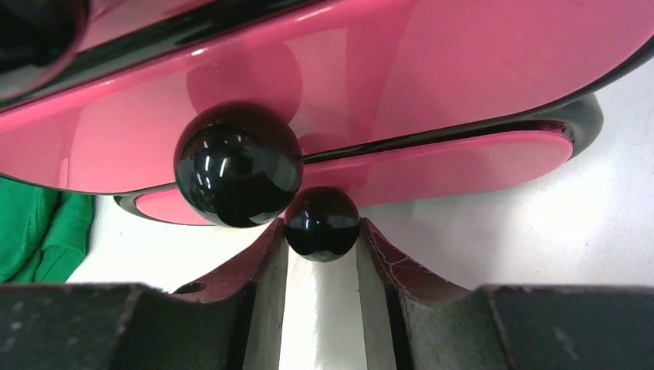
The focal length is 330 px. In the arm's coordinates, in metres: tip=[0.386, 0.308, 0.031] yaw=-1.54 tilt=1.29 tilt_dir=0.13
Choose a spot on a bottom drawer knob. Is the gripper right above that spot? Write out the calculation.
Bottom drawer knob: pixel (321, 220)
Going straight down, the gripper lands at: (321, 223)
Offset right in the image ≈ 0.010 m
Offset up in the image ≈ -0.006 m
Image right, in the arm's axes = (cos(yaw), sin(yaw)) = (cos(-1.54), sin(-1.54)) = (0.031, -1.000)
Image up, in the arm's axes = (-sin(yaw), cos(yaw)) = (1.000, 0.031)
Move = offset right · image right + offset up · image up = 0.010 · (0.031, -1.000) + (-0.006) · (1.000, 0.031) = (-0.006, -0.010) m
Goal = tip + move = (0.386, 0.308) + (-0.006, -0.010) = (0.380, 0.298) m
Distance to move = √((-0.006)² + (-0.010)²) = 0.012 m
Lined up (within 0.02 m)? 0.012 < 0.02, so yes
